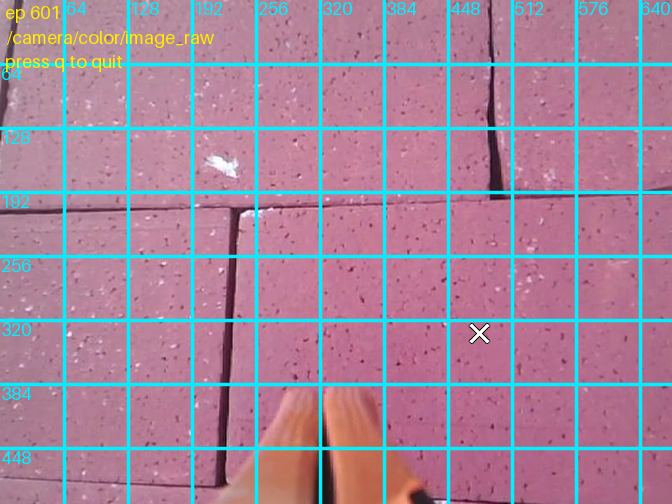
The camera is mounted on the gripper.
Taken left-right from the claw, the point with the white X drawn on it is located 6.2 centimeters right.
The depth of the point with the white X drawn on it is 24.3 centimeters.
